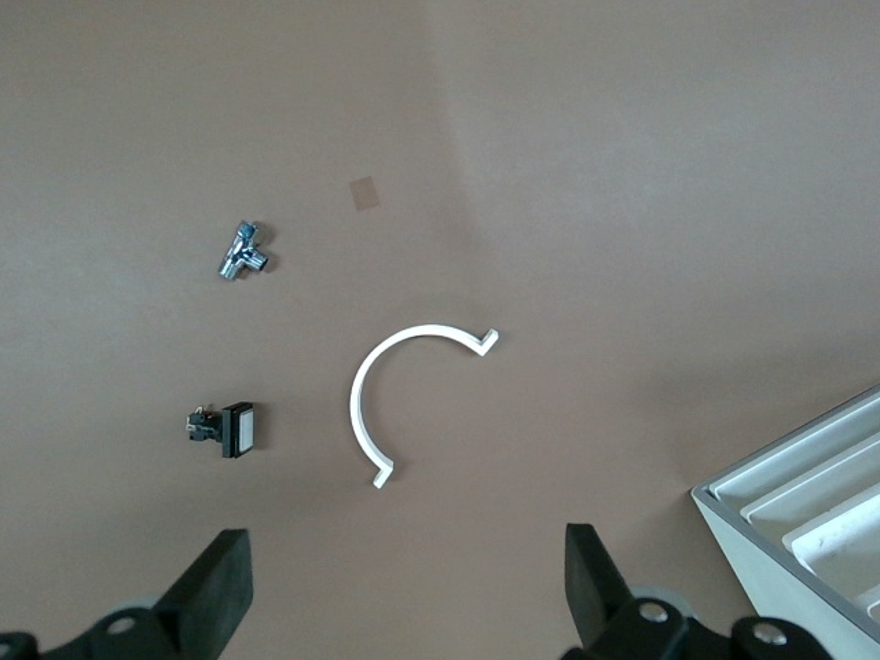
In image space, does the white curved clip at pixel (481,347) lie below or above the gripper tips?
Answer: above
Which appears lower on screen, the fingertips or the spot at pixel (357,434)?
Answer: the fingertips
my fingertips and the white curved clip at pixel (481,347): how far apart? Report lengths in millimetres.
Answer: approx. 374 millimetres
